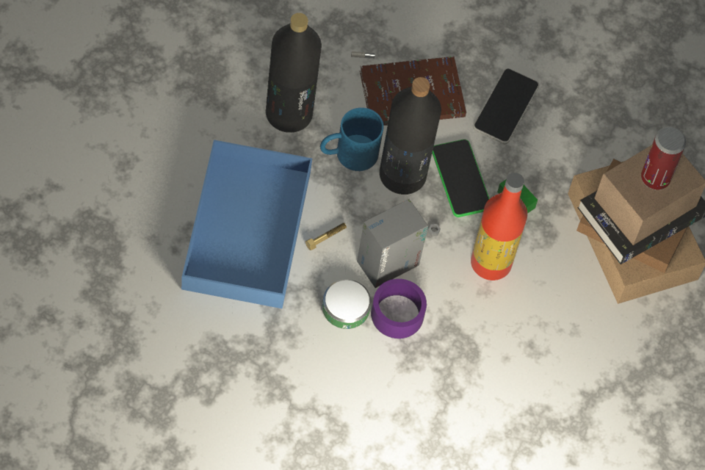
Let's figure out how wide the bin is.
about 0.2 m
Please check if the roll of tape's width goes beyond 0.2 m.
no
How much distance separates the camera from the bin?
about 4.1 m
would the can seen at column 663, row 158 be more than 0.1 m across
no
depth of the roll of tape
about 4.1 m
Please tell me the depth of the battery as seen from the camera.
about 4.3 m
